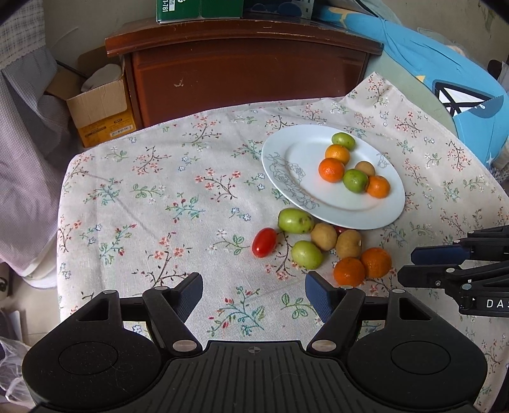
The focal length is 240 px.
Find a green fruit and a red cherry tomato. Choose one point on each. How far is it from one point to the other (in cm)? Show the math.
Green fruit: pixel (292, 220), depth ≈ 23.1 cm
Red cherry tomato: pixel (264, 243), depth ≈ 22.2 cm
Difference across the image ≈ 3.5 cm
Depth difference = 23.1 - 22.2 = 0.9 cm
Distance = √(difference across the image² + depth difference²) = √(3.5² + 0.9²) = 3.6 cm
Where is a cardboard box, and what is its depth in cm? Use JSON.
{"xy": [101, 112], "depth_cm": 36.5}
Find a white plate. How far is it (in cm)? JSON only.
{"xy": [292, 154], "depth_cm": 31.6}
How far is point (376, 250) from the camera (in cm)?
21.3
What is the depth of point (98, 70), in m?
0.43
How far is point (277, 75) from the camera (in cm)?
35.3
